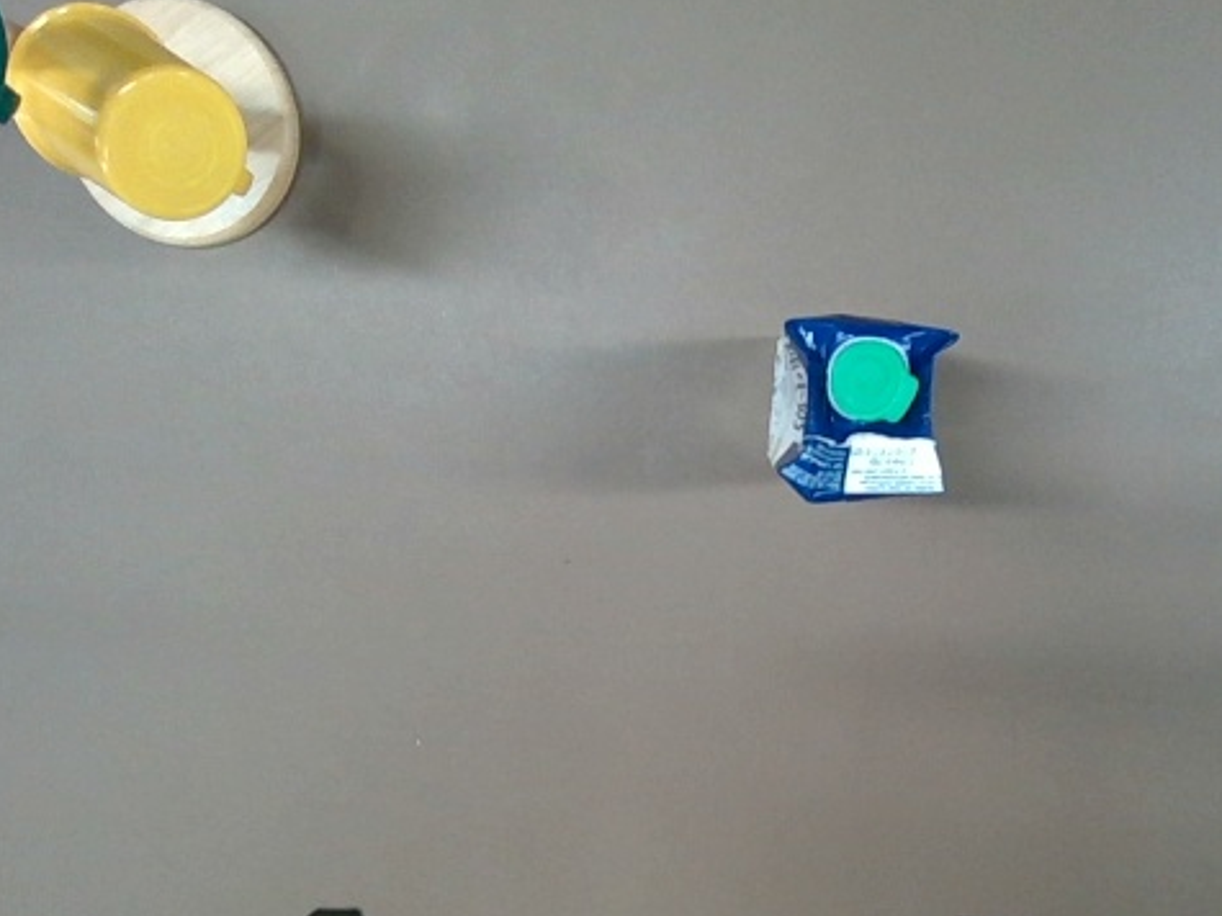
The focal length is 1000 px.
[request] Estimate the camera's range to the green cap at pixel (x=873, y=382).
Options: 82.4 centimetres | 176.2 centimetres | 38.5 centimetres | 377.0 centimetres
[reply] 38.5 centimetres
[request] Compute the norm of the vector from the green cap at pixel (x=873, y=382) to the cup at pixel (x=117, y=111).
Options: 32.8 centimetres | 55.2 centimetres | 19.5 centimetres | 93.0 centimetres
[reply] 32.8 centimetres
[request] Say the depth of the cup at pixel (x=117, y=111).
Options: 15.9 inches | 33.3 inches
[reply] 15.9 inches
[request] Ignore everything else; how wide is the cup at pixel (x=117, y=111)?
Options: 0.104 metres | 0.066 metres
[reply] 0.066 metres
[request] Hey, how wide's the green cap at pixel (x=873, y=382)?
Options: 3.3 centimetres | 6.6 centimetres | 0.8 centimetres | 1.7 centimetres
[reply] 3.3 centimetres
